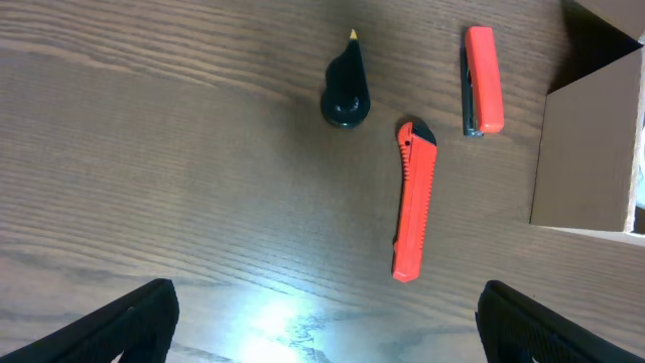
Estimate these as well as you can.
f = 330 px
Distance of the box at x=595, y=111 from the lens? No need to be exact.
26 cm

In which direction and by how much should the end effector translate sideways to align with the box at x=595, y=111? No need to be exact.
right: 22 cm

